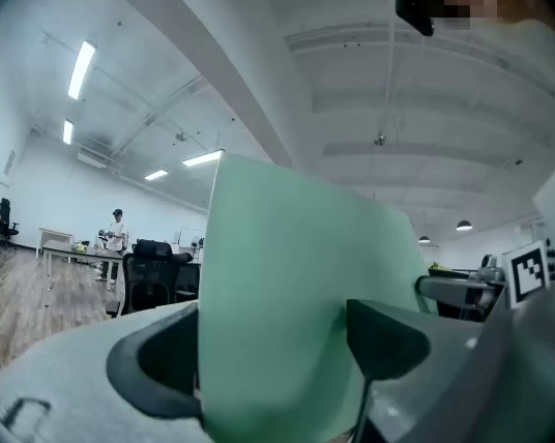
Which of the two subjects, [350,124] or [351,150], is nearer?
[350,124]

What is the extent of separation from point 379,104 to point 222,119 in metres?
2.94

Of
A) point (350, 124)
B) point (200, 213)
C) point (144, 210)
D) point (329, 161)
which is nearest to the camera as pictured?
point (350, 124)

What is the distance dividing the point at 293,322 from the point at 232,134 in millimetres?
3952

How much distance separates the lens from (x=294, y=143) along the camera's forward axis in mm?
1692

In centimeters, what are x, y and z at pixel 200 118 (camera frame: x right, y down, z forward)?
(-160.9, -217.0, 275.3)

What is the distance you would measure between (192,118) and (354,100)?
3.12 metres

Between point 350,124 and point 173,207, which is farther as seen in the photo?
point 173,207

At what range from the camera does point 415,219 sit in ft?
18.46

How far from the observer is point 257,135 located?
4.178 feet

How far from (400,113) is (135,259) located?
163.97 inches

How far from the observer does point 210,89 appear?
6.825 ft

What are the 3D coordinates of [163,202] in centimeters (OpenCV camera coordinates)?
(-461.7, -80.6, 548.1)

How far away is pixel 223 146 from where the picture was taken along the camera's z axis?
12.340 ft

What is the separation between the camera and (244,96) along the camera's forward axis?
2.917ft

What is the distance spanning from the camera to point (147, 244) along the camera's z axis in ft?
3.82

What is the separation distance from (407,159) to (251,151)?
4.09 meters

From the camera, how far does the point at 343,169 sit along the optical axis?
420.3cm

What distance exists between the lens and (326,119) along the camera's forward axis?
2.62 m

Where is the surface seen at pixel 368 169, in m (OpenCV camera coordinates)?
(2.558, -1.501, 3.953)

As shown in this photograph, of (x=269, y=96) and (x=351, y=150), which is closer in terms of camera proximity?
(x=269, y=96)

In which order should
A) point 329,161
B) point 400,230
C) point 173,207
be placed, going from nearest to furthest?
point 400,230 < point 329,161 < point 173,207

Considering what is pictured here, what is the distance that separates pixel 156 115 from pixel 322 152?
12.149ft
